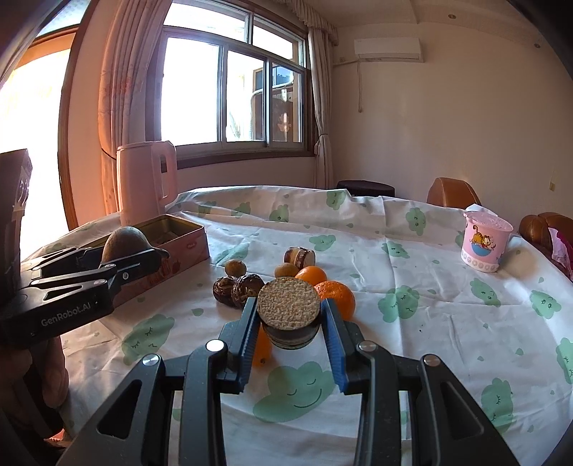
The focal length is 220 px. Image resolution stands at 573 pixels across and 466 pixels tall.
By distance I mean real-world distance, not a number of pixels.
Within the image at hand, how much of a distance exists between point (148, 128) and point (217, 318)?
4.162ft

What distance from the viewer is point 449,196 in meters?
1.015

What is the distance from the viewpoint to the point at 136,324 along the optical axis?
0.576ft

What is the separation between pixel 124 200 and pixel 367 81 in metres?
2.652

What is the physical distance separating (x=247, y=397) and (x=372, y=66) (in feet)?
9.520

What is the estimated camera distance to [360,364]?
68mm

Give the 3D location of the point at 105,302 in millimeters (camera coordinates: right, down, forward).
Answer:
(-97, 29, 83)

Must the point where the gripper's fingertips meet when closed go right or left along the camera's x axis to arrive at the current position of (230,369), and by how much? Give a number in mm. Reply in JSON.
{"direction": "left", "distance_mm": 21}

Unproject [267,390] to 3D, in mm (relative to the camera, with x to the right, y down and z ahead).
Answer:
(-15, 103, 132)

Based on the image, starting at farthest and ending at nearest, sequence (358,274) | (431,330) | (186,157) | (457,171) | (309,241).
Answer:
1. (457,171)
2. (186,157)
3. (309,241)
4. (358,274)
5. (431,330)

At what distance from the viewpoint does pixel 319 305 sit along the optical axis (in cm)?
10.7

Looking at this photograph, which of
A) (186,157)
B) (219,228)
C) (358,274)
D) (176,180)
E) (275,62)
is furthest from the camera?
(275,62)

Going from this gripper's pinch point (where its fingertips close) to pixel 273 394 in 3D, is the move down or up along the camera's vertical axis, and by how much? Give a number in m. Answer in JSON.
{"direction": "down", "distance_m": 0.067}

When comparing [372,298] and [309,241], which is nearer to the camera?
[372,298]

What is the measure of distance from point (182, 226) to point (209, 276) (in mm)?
137

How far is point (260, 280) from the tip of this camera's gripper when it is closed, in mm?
93

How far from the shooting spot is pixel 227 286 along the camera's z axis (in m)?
0.220

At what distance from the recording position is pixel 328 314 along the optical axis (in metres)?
0.099

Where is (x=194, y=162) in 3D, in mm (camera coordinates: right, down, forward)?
(-617, -552, 1264)

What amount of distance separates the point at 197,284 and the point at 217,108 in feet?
5.169

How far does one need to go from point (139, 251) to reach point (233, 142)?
5.349ft

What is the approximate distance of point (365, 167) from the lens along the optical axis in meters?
2.301

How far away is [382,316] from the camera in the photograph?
0.199m

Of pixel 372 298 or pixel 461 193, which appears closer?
pixel 372 298

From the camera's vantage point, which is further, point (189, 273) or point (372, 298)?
point (189, 273)

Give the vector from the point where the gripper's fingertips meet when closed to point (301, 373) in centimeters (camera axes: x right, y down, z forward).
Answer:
(0.8, 6.0, 1.8)

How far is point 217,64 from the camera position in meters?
1.174
